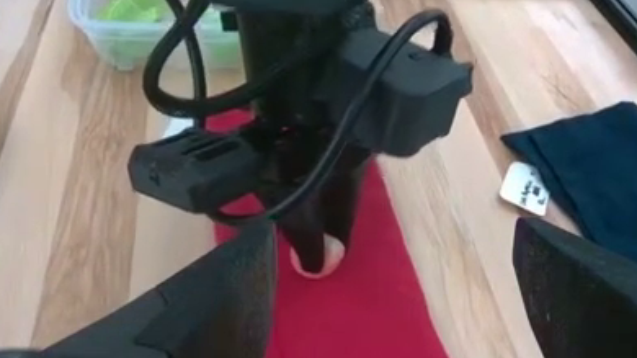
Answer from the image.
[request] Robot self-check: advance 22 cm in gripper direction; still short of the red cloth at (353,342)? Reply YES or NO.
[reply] NO.
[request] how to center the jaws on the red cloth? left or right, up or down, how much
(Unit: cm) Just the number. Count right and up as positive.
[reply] -1, -15
